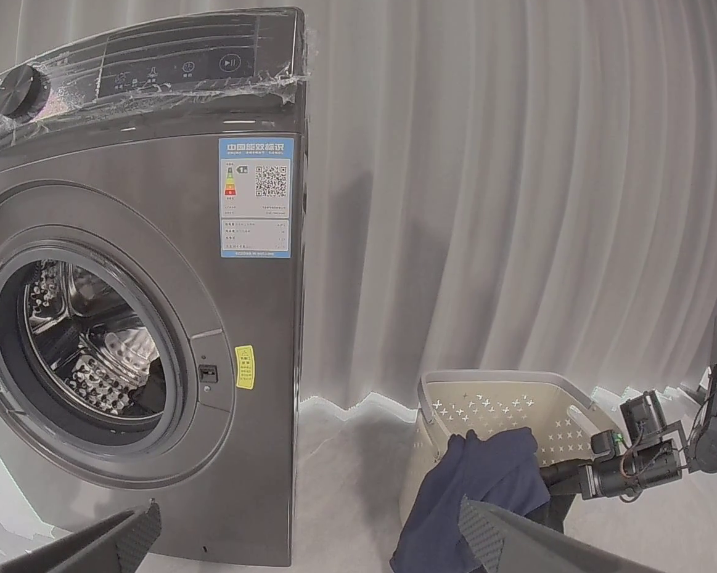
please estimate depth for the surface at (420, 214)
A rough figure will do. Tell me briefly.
The camera is 928 millimetres from the surface at (420, 214).

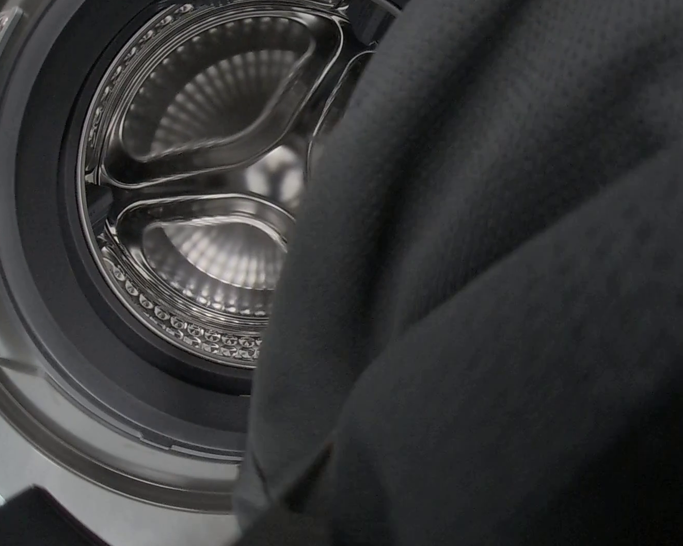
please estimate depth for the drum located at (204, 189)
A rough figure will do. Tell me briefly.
The camera is 355 millimetres from the drum located at (204, 189).

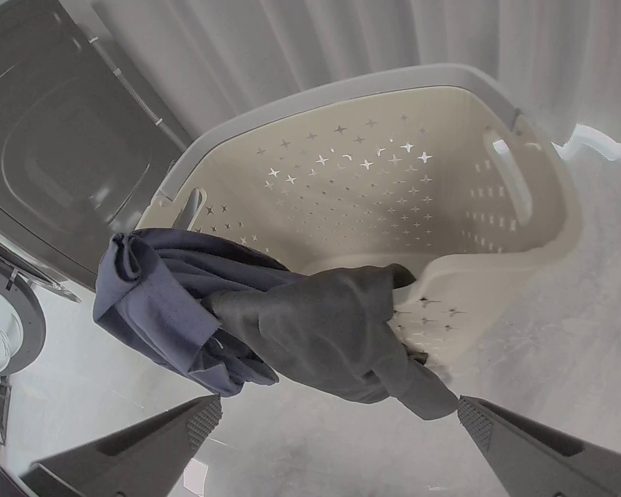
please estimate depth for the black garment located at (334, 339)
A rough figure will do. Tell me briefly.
The camera is 142 millimetres from the black garment located at (334, 339).

